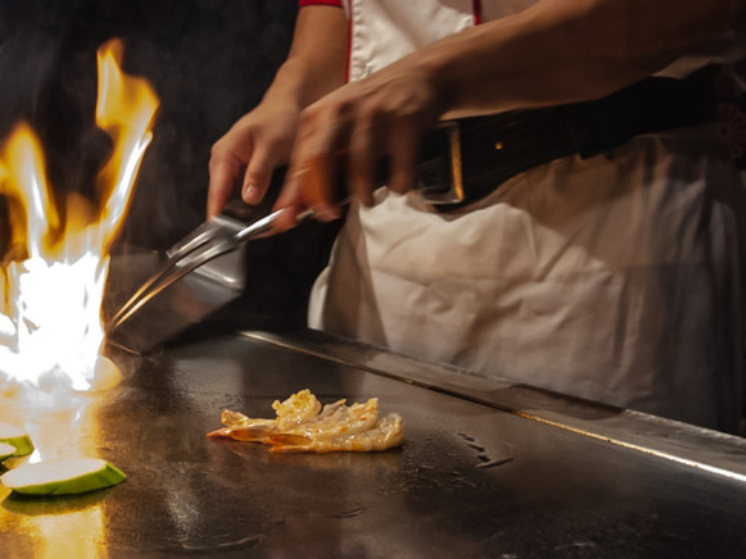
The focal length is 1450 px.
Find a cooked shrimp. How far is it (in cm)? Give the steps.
Pixel: (315, 426)
Opposite edges: (207, 434), (404, 428)
Apparent size = sqrt((404 - 207)^2 + (434 - 428)^2) = 197 px
Real size ≈ 10.9 cm
Depth = focal length * real size / apparent size = 1450 * 10.9 / 197 = 80.2 cm
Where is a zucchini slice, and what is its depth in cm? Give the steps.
Pixel: (63, 477)
Opposite edges: (0, 480), (124, 474)
Apparent size = sqrt((124 - 0)^2 + (480 - 474)^2) = 124 px
Real size ≈ 6.0 cm
Depth = focal length * real size / apparent size = 1450 * 6.0 / 124 = 70.2 cm
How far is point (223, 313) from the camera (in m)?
1.067
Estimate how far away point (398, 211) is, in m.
1.134
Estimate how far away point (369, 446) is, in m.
0.780
